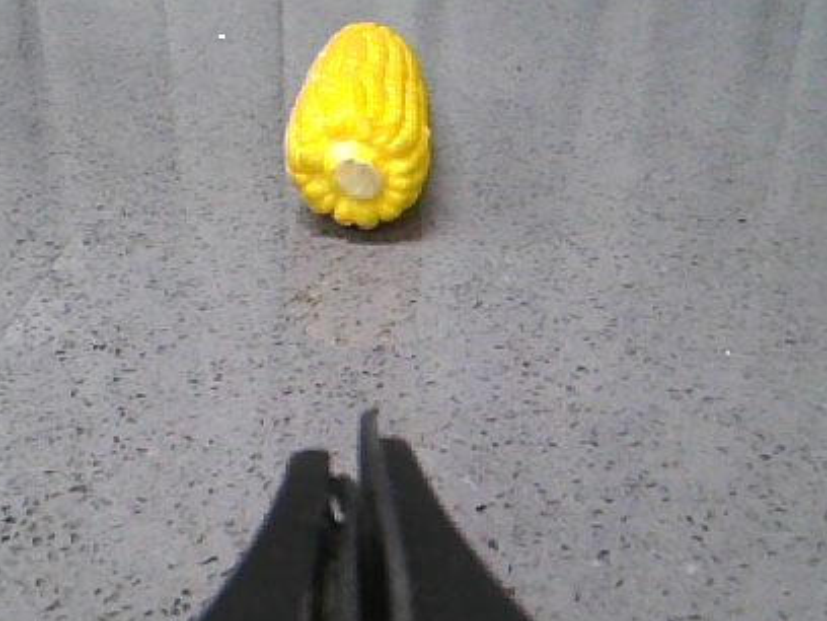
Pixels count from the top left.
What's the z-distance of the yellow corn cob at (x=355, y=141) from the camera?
I'd say 0.330 metres.
